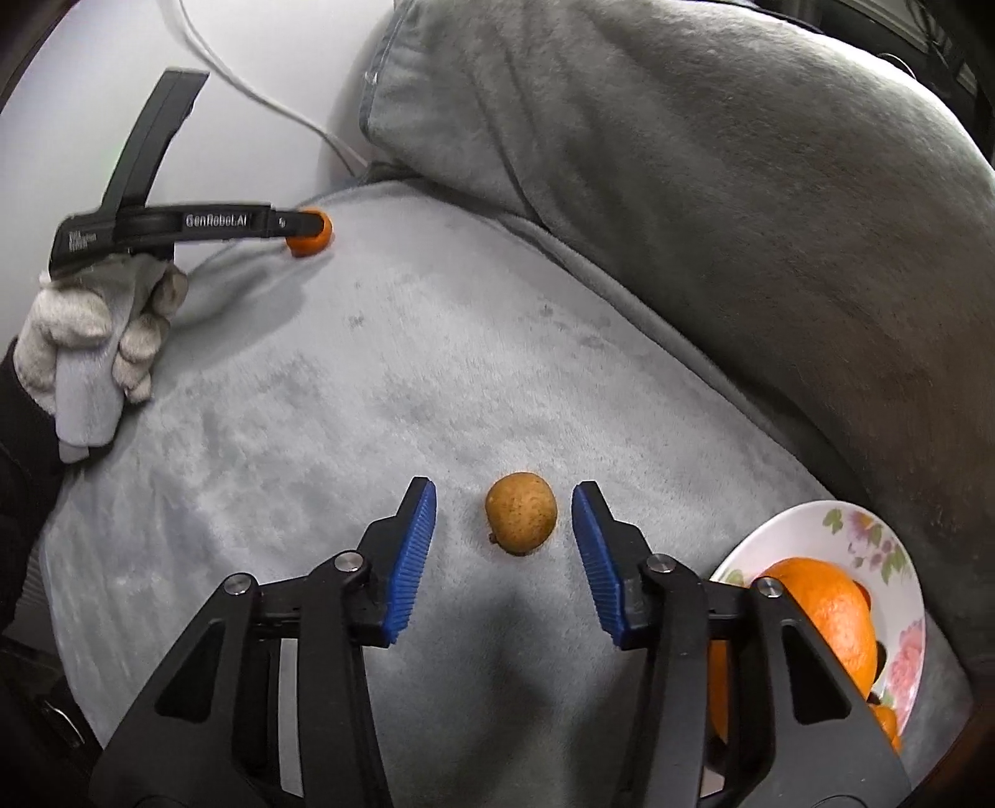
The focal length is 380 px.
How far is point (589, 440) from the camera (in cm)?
16.9
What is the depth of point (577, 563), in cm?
13.7
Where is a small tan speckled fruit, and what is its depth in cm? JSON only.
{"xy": [520, 503], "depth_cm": 13.1}
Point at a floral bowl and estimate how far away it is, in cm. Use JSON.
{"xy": [809, 531], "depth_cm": 11.6}
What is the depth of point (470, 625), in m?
0.12
